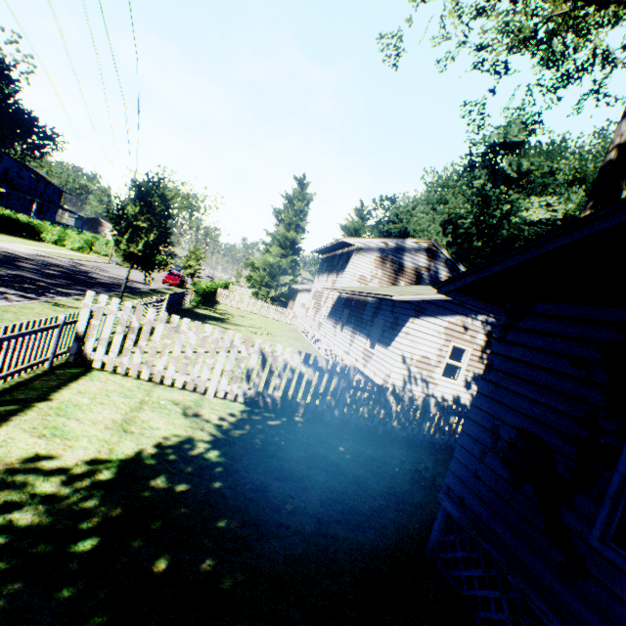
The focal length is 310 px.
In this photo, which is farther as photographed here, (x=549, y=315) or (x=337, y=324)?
(x=337, y=324)

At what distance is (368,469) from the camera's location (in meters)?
7.56

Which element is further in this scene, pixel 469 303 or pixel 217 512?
pixel 469 303

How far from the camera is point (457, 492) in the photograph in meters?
4.98

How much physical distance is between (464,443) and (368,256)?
1812cm

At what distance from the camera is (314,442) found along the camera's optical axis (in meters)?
8.03

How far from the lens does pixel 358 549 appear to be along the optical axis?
4859mm

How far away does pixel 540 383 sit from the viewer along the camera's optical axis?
4242 millimetres

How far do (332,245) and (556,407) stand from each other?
2125 cm

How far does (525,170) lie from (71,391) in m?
41.4

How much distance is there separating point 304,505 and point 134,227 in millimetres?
15439

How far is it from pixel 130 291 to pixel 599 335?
24054 millimetres

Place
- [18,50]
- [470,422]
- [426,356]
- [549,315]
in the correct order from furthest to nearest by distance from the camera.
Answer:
1. [18,50]
2. [426,356]
3. [470,422]
4. [549,315]

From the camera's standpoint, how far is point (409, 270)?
22.9 meters

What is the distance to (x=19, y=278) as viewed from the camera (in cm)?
1538

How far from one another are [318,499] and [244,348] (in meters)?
4.33

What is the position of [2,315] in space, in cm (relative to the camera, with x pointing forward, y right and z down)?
(946, -939, 7)

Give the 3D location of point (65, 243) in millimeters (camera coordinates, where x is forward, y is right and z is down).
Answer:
(39062, -30945, -8728)

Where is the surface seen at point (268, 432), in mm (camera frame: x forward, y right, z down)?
(7742, -1101, 2964)

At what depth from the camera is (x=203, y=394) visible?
28.7 feet

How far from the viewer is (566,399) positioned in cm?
387

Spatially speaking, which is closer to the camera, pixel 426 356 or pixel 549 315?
pixel 549 315

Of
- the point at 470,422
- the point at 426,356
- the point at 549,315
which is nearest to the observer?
the point at 549,315
